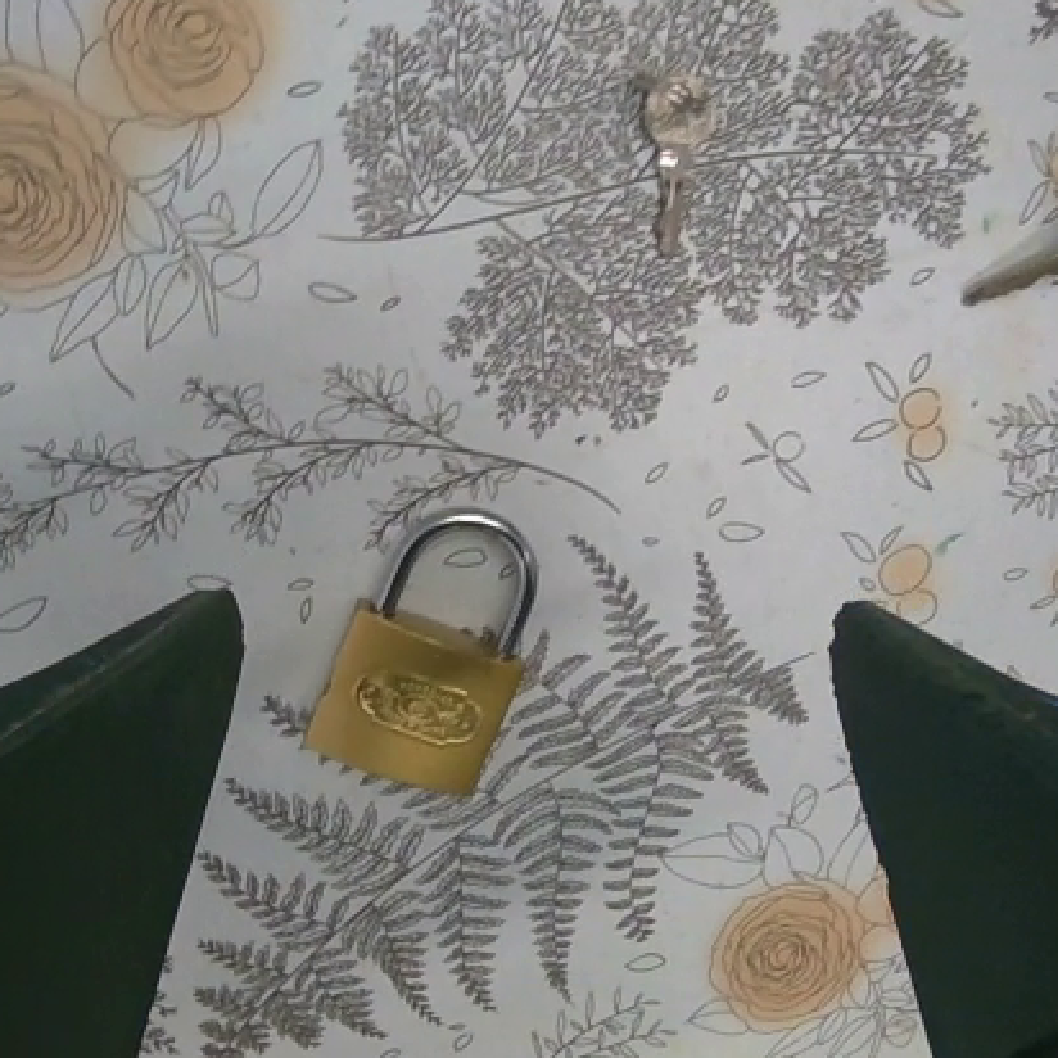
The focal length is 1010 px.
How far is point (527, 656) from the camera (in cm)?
21.6
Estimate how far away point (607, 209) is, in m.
0.199
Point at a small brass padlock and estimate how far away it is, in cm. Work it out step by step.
Pixel: (412, 710)
Edges: (385, 776), (491, 515)
Span in the image = √((491 - 385)² + (776 - 515)²) = 282 px
Real span ≈ 5.7 cm
Distance = focal length × real span / span in the image = 1010 × 5.7 / 282 = 20.4 cm
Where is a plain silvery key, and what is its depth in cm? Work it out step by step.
Pixel: (679, 111)
Edges: (679, 75), (679, 237)
Span in the image = 237 - 75 = 162 px
Real span ≈ 3.1 cm
Distance = focal length × real span / span in the image = 1010 × 3.1 / 162 = 19.3 cm
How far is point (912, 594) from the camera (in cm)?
23.0
